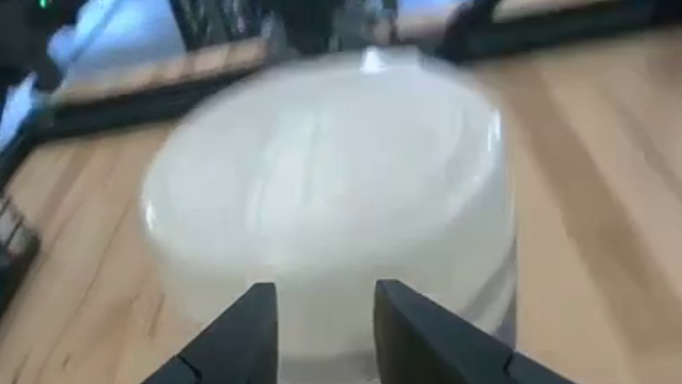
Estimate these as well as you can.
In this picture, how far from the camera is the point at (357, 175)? Close to 144 millimeters.
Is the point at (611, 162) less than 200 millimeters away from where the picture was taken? No.
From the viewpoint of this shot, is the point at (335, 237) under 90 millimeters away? No.
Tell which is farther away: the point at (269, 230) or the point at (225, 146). The more distant is the point at (225, 146).
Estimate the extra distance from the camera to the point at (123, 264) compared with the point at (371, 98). 300 millimeters more distance.
